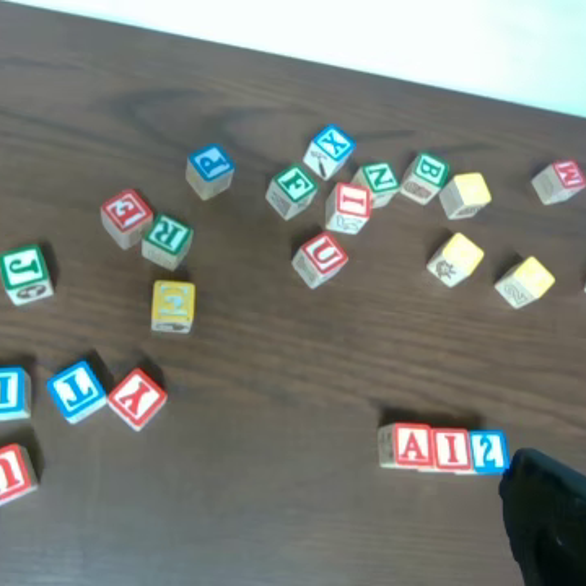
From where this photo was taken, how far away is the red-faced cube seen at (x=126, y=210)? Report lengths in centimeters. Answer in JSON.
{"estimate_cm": 41.0}
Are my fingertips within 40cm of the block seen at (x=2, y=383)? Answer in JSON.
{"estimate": true}
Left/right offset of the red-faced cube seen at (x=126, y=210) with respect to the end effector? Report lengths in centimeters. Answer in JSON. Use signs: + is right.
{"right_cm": -9.1}
